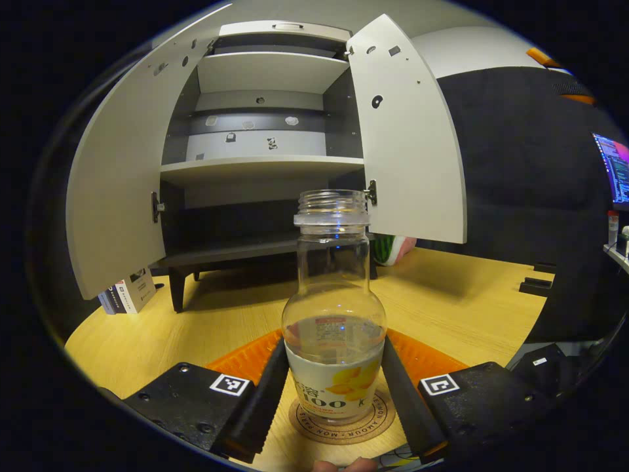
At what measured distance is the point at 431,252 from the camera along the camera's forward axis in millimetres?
689

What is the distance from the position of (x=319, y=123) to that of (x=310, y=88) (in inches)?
7.27

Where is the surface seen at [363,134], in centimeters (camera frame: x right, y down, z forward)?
(11.2, -28.1, 44.2)

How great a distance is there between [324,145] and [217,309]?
662mm

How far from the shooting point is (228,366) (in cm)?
8.4

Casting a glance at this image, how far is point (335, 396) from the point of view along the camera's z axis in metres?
0.09

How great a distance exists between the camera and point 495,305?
25.3 centimetres

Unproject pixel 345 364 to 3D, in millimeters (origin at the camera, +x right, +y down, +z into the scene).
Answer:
(14, 72, 85)

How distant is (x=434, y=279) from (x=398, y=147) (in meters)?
0.35

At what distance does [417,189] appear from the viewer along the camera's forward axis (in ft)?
1.04

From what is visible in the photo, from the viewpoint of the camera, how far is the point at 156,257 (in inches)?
10.99

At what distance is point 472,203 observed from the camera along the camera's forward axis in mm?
797

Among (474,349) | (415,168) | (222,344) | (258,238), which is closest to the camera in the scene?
(474,349)

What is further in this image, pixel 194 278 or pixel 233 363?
pixel 194 278

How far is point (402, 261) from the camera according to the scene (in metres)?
0.61

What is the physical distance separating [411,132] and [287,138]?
45.8cm

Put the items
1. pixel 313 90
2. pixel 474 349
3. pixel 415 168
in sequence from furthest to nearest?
pixel 313 90 > pixel 415 168 > pixel 474 349

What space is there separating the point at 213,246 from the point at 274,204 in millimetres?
254

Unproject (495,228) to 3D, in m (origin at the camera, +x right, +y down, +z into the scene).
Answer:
(0.955, -0.052, 0.805)

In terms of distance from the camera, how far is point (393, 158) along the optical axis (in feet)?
1.18

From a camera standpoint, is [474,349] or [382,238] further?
[382,238]

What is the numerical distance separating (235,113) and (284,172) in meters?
0.36

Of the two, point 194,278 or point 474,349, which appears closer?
point 474,349
